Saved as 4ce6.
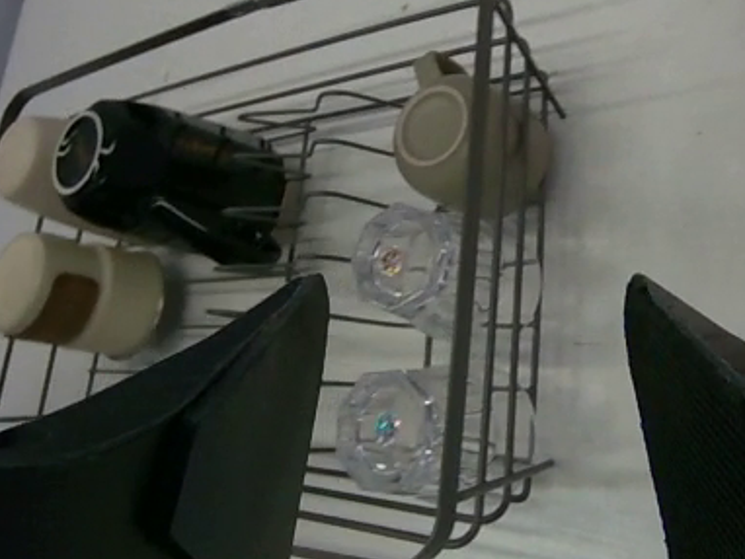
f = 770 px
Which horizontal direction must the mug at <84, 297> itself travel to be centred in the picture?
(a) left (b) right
(b) right
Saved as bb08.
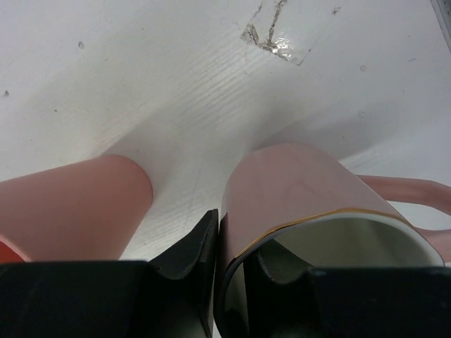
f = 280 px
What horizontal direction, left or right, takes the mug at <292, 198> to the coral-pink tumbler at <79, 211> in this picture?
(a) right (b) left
(b) left
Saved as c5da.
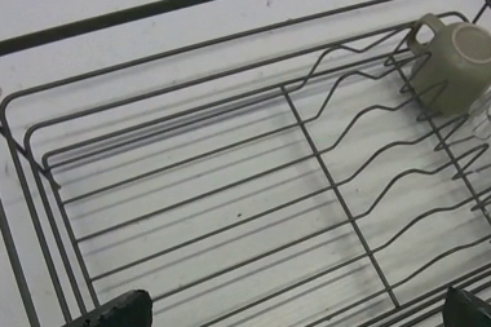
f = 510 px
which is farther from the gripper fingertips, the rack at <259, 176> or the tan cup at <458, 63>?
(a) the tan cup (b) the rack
(a) the tan cup
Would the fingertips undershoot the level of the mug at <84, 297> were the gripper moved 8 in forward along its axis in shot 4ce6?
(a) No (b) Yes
(a) No
